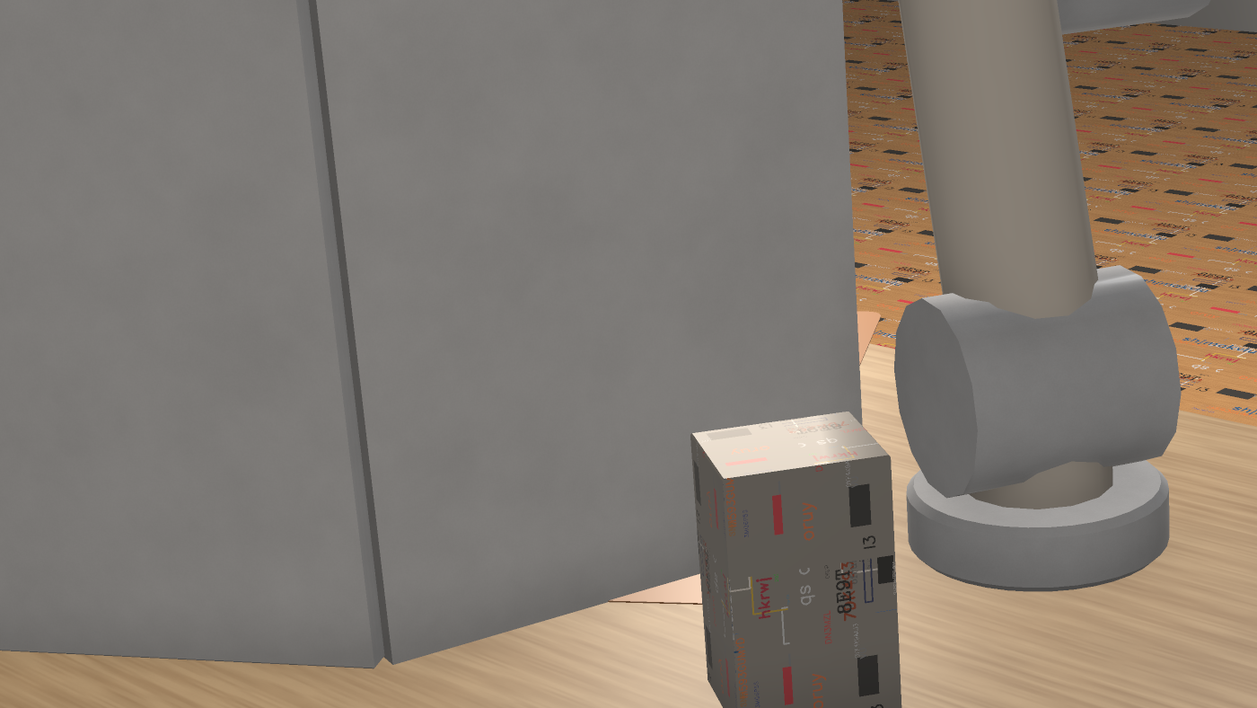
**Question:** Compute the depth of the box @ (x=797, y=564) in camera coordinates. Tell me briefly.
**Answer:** The box @ (x=797, y=564) is at a depth of 1067 millimetres.

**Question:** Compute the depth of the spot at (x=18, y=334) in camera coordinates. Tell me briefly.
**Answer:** The spot at (x=18, y=334) is at a depth of 1173 millimetres.

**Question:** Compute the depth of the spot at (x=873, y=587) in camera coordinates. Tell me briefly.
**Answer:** The spot at (x=873, y=587) is at a depth of 1078 millimetres.

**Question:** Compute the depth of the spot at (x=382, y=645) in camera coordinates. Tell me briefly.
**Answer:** The spot at (x=382, y=645) is at a depth of 1191 millimetres.

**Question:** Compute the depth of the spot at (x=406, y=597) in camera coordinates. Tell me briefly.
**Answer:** The spot at (x=406, y=597) is at a depth of 1185 millimetres.

